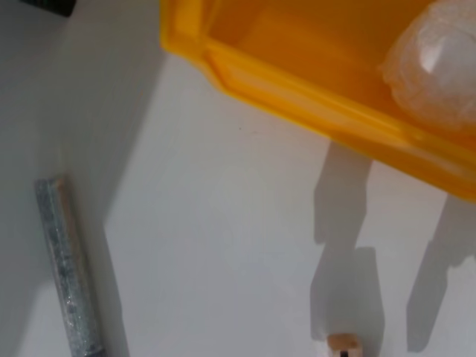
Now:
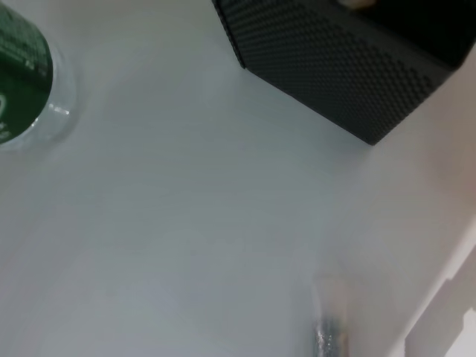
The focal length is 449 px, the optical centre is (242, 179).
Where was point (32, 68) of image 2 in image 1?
out of view
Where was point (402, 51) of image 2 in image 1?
moved
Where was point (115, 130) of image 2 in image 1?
out of view
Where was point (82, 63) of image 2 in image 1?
out of view
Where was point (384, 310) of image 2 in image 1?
[102, 158]
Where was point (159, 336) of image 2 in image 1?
out of view
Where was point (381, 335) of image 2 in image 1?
[104, 179]
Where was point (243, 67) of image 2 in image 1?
out of view
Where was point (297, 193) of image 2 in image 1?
[10, 74]
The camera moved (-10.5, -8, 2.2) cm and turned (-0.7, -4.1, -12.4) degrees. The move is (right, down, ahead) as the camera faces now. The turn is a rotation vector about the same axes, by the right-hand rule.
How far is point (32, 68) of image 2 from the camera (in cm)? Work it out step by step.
Same point in image 1: out of view, so can't triangulate
Depth by eye ≈ 17.5 cm
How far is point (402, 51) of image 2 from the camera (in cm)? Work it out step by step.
Same point in image 1: it moved, so can't triangulate
Depth by eye ≈ 9.5 cm
